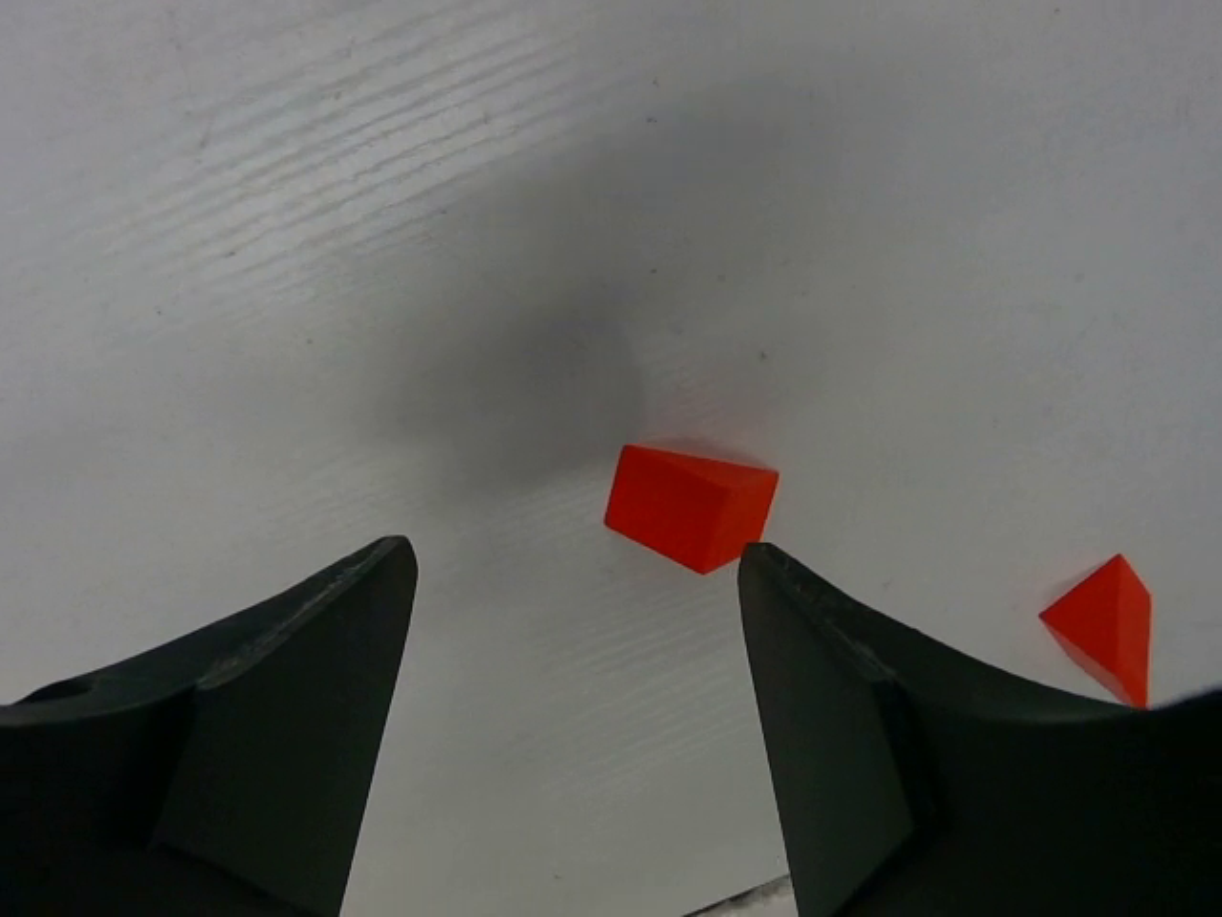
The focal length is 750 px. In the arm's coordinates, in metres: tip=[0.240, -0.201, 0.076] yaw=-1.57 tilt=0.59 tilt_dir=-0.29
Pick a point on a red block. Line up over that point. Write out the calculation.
Red block: pixel (690, 507)
Going straight down, the gripper lands at: (544, 463)
Offset right in the image ≈ 0.038 m
Offset up in the image ≈ -0.009 m
Image right, in the arm's axes = (cos(yaw), sin(yaw)) = (cos(-1.57), sin(-1.57)) = (0.001, -1.000)
Image up, in the arm's axes = (-sin(yaw), cos(yaw)) = (1.000, 0.001)
Move = offset right * image right + offset up * image up = 0.038 * (0.001, -1.000) + (-0.009) * (1.000, 0.001) = (-0.009, -0.038) m
Goal = tip + move = (0.240, -0.201) + (-0.009, -0.038) = (0.231, -0.239) m
Distance to move = sqrt((-0.009)^2 + (-0.038)^2) = 0.039 m
Already lined up (within 0.02 m)? 0.039 >= 0.02, so no
